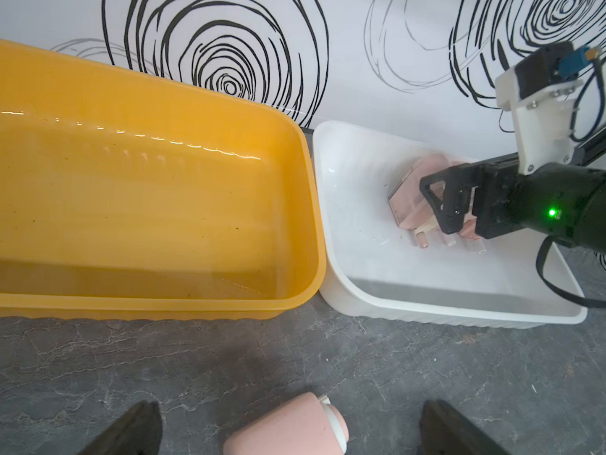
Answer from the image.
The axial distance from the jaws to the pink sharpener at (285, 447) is 4 cm.
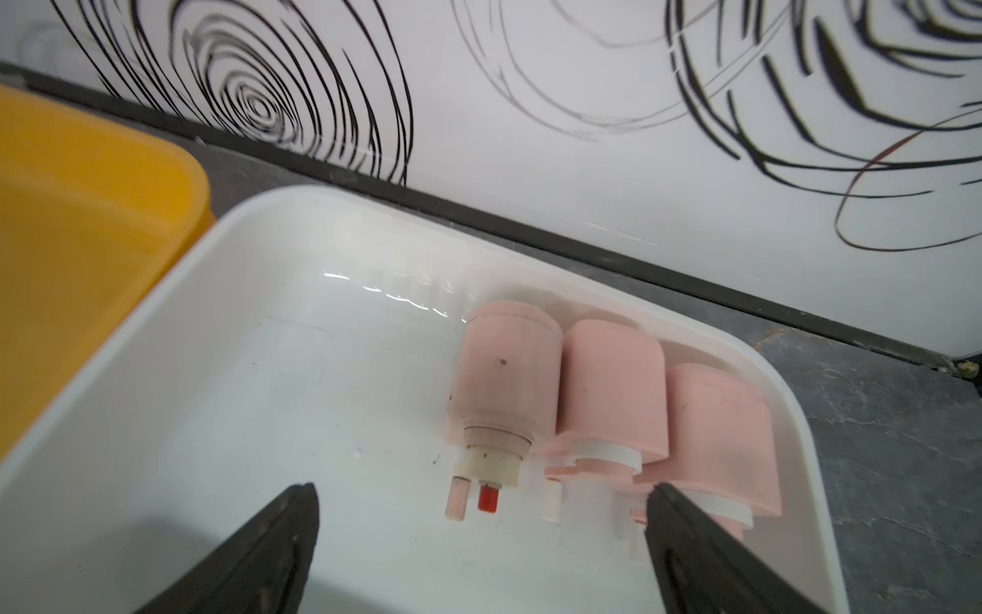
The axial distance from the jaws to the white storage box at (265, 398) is 11 cm.
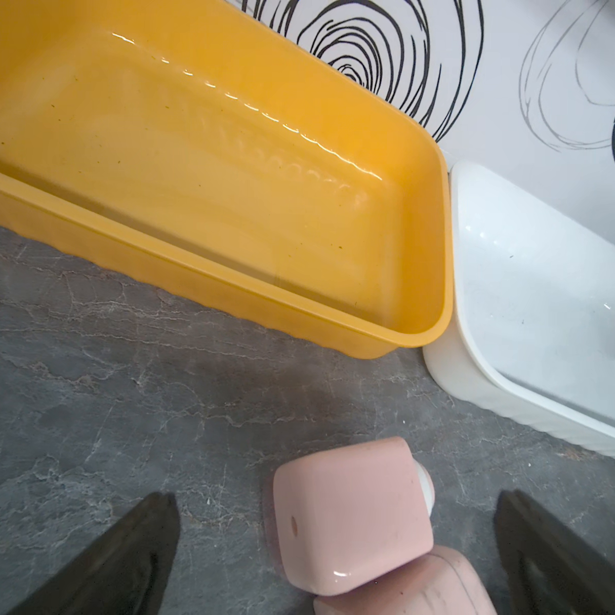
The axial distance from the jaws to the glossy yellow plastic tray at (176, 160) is 25 cm.
